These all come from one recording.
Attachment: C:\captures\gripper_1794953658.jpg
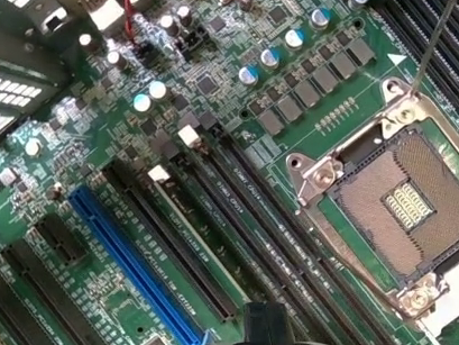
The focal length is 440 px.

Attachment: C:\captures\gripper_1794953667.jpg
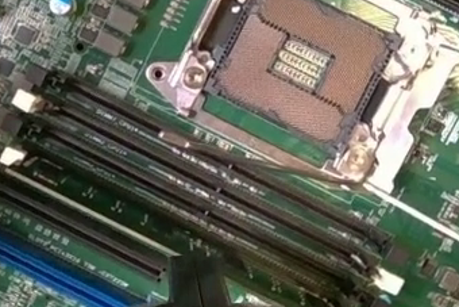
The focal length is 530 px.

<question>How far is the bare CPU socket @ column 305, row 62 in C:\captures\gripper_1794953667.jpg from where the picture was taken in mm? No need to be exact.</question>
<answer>about 206 millimeters</answer>
